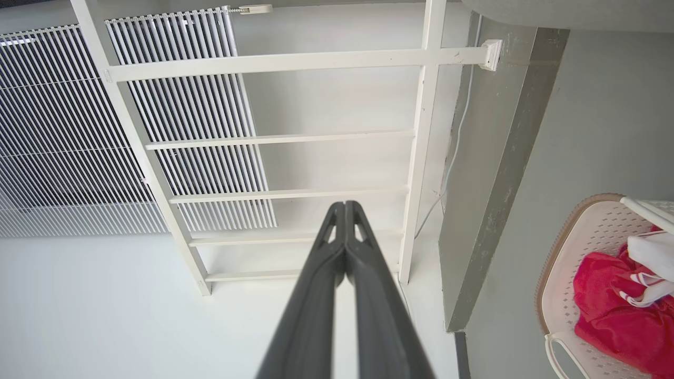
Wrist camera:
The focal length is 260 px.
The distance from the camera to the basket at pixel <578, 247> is 40.2 cm.
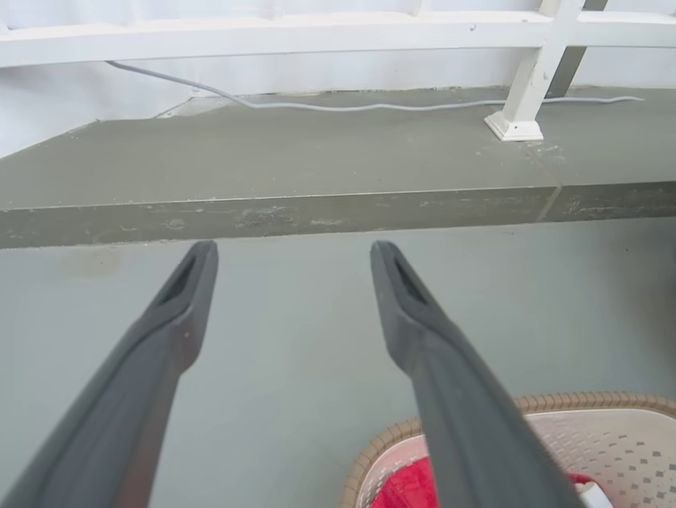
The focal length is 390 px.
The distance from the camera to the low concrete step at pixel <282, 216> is 56.3 cm.
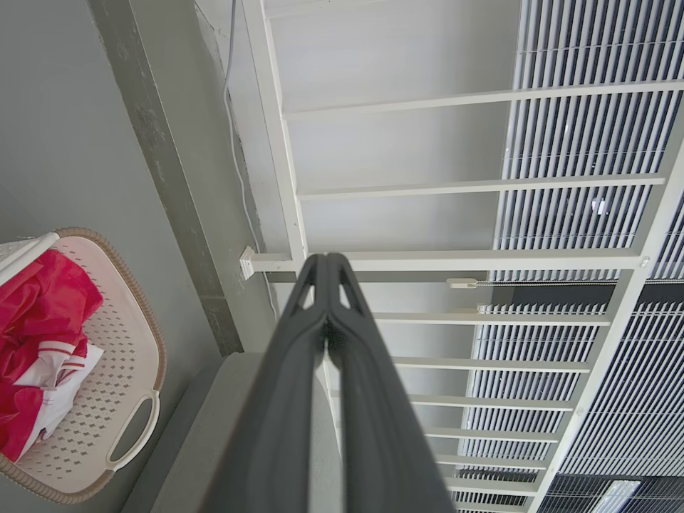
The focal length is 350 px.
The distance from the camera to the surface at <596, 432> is 135.1 cm.
